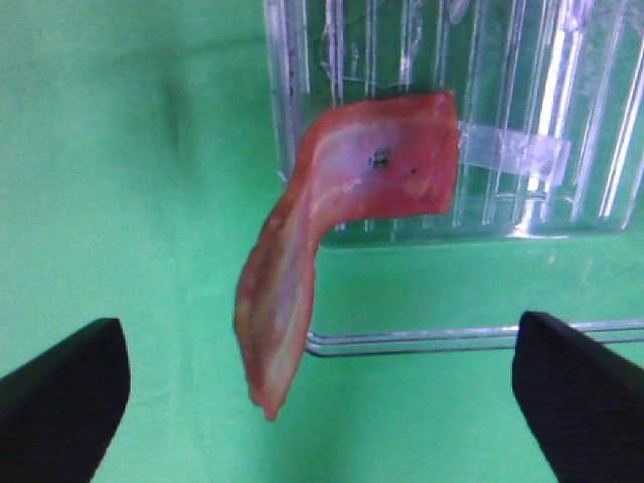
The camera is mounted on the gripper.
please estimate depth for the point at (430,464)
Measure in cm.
Around 26.1 cm

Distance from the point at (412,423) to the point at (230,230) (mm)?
Around 136 mm

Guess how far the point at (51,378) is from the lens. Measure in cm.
Around 8.9 cm

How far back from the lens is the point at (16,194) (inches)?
Around 7.0 in

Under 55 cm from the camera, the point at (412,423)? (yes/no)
Yes

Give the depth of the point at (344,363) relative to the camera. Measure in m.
Around 0.224 m

